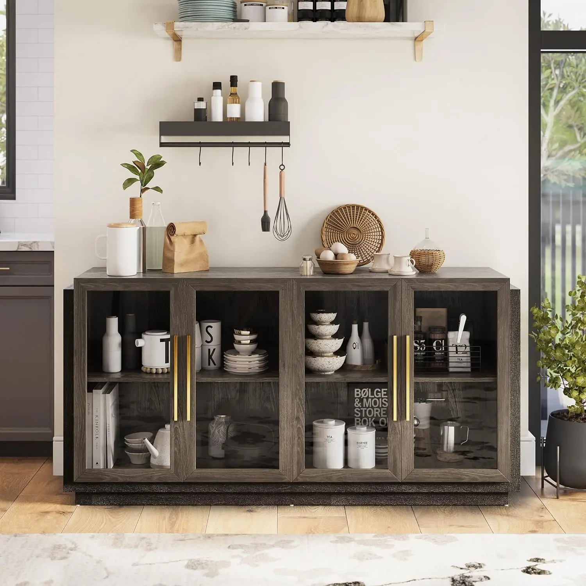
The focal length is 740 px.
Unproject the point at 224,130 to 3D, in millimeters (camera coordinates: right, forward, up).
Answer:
(-300, 3236, 707)

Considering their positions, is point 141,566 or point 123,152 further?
point 123,152

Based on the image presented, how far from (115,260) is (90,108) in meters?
0.80

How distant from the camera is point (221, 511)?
3049mm

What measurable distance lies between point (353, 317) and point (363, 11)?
1.31 m

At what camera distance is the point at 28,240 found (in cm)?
350

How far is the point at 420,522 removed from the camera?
293cm

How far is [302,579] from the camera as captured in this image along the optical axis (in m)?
2.46

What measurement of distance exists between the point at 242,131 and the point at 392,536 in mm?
1782

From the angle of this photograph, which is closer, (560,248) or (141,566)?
(141,566)

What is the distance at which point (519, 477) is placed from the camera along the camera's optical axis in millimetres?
3102

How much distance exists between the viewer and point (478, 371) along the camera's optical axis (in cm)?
309

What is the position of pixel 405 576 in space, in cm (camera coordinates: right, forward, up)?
(38, 248, -95)

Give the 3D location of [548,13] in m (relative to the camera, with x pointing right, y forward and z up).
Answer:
(1.19, 3.46, 1.30)

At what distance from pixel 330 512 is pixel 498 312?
1063 millimetres

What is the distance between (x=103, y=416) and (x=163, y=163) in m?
1.10

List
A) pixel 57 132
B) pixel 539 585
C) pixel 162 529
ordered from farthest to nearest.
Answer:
pixel 57 132 → pixel 162 529 → pixel 539 585

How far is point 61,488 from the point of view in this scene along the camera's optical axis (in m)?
3.30

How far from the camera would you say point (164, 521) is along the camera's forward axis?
2.94 metres

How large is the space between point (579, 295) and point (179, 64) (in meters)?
2.10

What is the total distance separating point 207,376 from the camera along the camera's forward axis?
3.08 metres

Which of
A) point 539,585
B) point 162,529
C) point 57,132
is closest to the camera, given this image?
point 539,585

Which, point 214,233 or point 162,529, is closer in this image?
point 162,529
